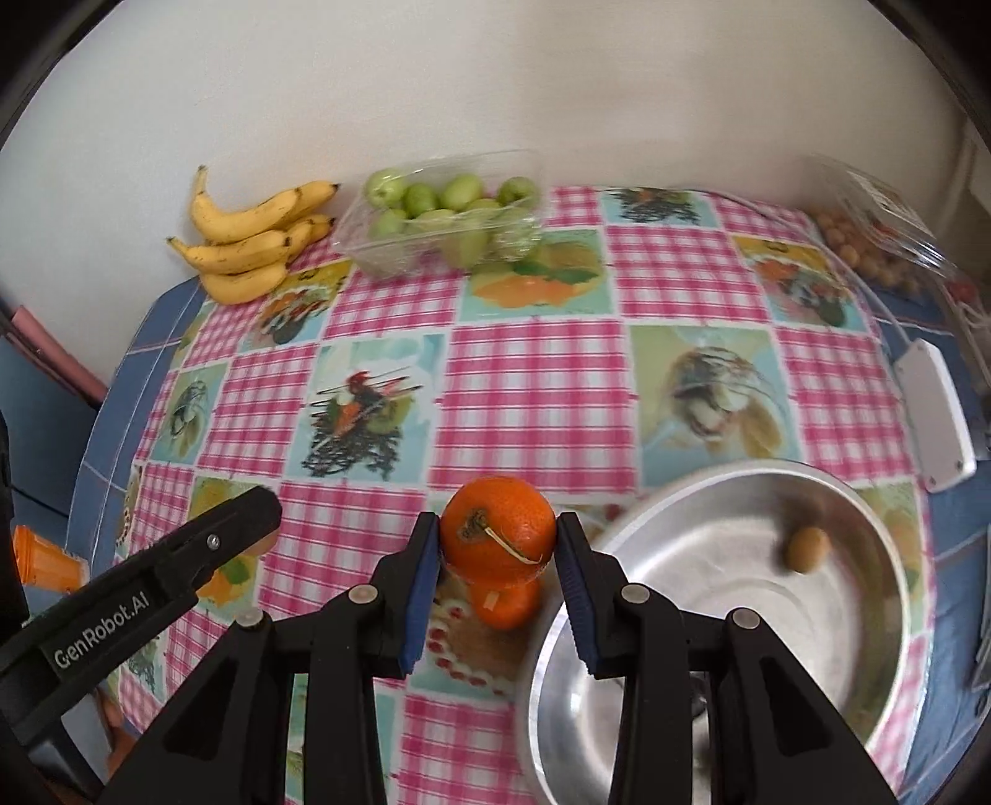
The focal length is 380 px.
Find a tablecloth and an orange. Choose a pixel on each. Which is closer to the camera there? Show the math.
Tablecloth: at (532, 371), depth ≈ 24.7 cm
Orange: at (498, 527), depth ≈ 10.4 cm
Depths: 10.4 < 24.7
Answer: orange
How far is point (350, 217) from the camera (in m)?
0.30
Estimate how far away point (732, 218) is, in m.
0.28
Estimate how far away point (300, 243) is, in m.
0.36
